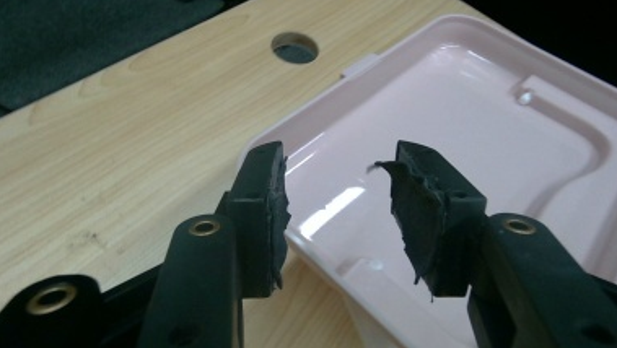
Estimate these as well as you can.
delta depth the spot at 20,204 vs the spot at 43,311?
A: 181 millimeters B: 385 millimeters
A: 181 millimeters
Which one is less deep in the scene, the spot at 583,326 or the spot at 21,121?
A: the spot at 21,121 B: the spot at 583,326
B: the spot at 583,326
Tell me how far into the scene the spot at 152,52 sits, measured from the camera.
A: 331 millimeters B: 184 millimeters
A: 331 millimeters
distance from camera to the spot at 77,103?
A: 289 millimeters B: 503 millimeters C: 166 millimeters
A: 289 millimeters
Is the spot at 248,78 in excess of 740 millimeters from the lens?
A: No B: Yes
A: No
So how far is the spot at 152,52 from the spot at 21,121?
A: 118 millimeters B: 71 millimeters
A: 118 millimeters
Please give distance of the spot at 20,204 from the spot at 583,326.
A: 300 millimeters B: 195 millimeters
A: 300 millimeters
